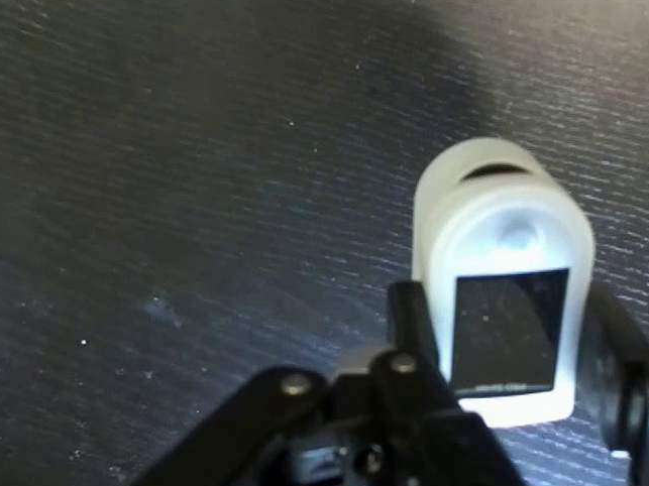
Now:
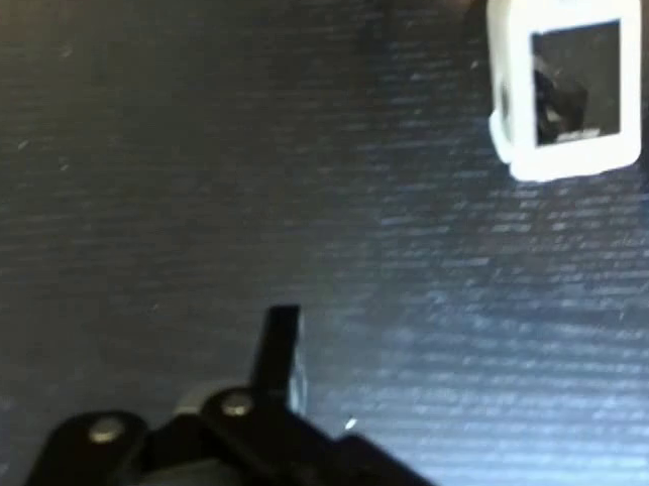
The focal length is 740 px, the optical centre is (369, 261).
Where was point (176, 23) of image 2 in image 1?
[445, 71]
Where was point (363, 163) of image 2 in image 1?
hidden
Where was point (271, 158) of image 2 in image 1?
hidden
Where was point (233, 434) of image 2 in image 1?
on the gripper
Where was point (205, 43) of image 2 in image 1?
[460, 92]
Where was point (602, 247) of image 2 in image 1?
out of view
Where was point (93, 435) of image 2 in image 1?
on the gripper
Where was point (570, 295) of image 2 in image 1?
out of view
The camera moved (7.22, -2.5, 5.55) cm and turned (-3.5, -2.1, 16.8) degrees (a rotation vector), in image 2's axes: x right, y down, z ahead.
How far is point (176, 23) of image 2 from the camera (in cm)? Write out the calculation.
Match in image 1: (445, 71)
Lens distortion: small
Without the rotation = (445, 71) rotated by (3.5, 2.1, -16.8) degrees = (408, 4)
Shift in x = 408 - 176 = 232 px
Pixels from centre = 408 - 369 = 39 px
Depth = (focal length * move right - pixels from centre * move ahead) / shift = (740 * 7.22 - 39 * 5.55) / 232 = (5342.8 - 216.45) / 232 = 5126.35 / 232 = 22.1 cm
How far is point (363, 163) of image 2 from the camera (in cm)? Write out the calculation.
Match in image 1: hidden, so can't triangulate
Depth by eye ≈ 24.3 cm
